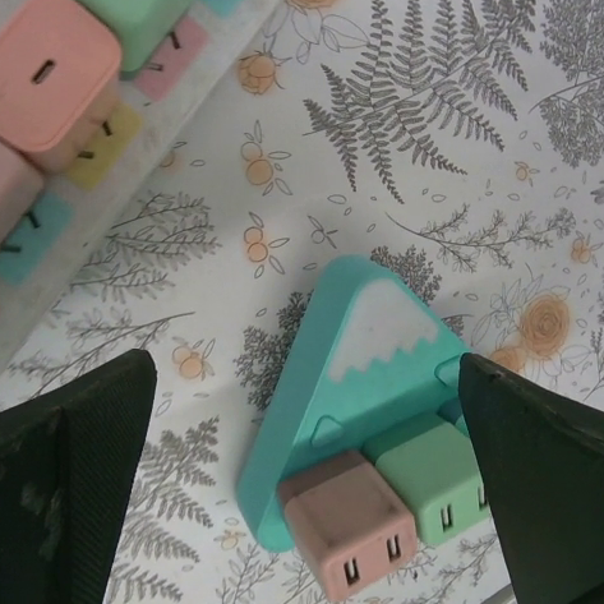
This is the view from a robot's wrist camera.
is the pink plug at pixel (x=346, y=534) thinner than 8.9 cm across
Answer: Yep
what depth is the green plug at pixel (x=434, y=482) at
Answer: Roughly 19.3 cm
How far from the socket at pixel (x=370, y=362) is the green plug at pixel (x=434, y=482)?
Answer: Roughly 5.3 cm
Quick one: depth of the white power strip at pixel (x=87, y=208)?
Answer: Roughly 18.1 cm
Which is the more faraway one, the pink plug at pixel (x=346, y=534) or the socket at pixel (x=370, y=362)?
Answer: The socket
